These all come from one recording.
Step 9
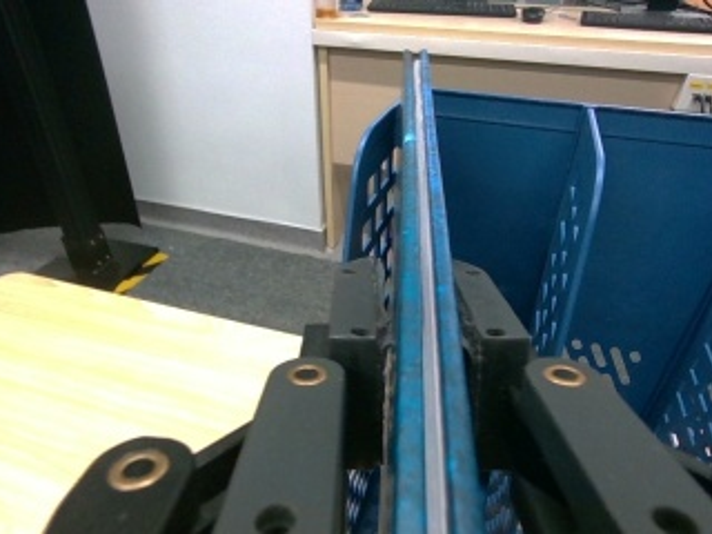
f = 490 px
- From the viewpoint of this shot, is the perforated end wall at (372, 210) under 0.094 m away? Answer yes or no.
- No.
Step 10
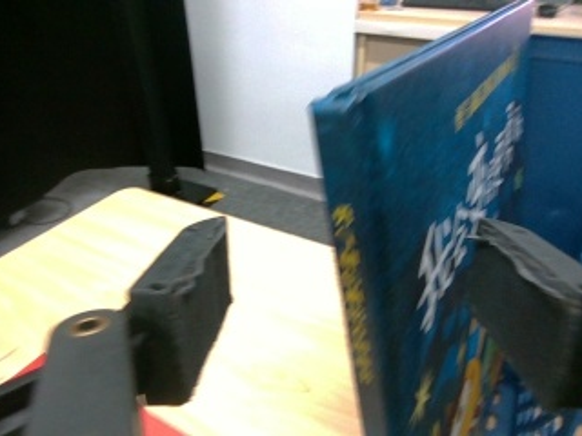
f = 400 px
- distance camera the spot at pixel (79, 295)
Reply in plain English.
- It's about 0.44 m away.
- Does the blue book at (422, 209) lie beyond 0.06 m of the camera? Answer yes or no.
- Yes.
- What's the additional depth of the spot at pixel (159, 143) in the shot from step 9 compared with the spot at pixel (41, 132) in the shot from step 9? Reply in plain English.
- Close to 0.37 m.
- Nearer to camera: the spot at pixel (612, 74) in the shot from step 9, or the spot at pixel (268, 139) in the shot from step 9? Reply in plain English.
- The spot at pixel (612, 74) in the shot from step 9 is closer to the camera.
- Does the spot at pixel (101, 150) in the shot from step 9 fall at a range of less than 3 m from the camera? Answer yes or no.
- Yes.
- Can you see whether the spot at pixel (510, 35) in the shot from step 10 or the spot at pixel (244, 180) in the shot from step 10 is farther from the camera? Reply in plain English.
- That's the spot at pixel (244, 180) in the shot from step 10.
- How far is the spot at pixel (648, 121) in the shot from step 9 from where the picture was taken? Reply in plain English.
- Depth: 0.21 m.
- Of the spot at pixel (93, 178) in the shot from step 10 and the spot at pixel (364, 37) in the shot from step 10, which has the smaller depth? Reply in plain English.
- Should be the spot at pixel (364, 37) in the shot from step 10.
